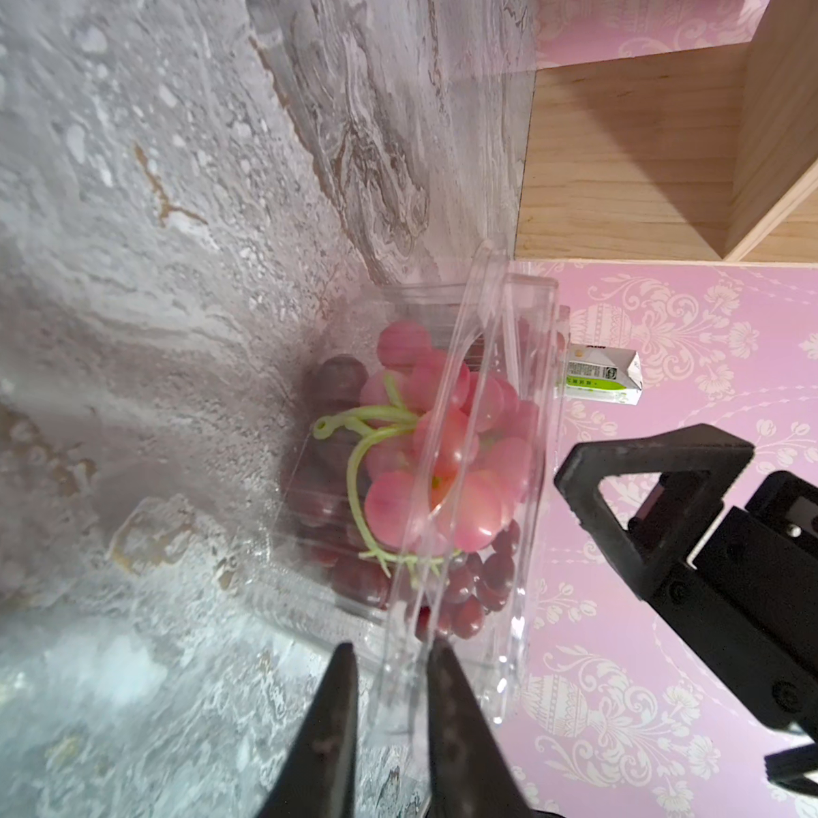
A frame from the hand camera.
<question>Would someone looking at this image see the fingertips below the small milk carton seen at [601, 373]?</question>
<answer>Yes.</answer>
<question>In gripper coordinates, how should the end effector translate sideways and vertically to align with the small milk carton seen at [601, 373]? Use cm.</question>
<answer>To center the small milk carton seen at [601, 373] on the tool axis, the gripper moves 21.2 cm to the right and 9.9 cm down.</answer>
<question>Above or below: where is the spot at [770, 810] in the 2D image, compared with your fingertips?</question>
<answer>In the 2D image, the spot at [770, 810] is below the fingertips.</answer>
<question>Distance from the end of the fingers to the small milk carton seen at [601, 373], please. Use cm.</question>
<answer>The straight-line distance between the gripper tips and the small milk carton is 43.8 cm.</answer>
